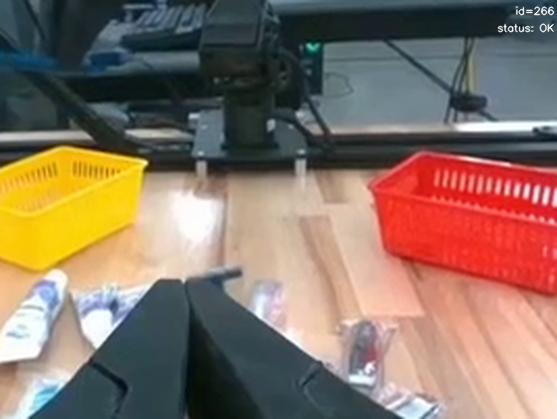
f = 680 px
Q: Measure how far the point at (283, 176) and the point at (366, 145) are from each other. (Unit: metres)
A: 0.127 metres or so.
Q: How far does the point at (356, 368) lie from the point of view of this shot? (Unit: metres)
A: Its depth is about 0.414 metres.
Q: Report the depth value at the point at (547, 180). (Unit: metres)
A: Maybe 0.584 metres.
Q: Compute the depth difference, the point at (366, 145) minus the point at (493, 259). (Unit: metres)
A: My estimate is 0.299 metres.
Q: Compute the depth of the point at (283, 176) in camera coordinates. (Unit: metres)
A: It's roughly 0.746 metres from the lens.
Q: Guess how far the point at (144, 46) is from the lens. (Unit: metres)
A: I'd say 1.140 metres.
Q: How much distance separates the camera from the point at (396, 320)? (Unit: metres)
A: Looks like 0.477 metres.
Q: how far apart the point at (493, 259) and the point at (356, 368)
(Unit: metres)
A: About 0.161 metres, straight-line.
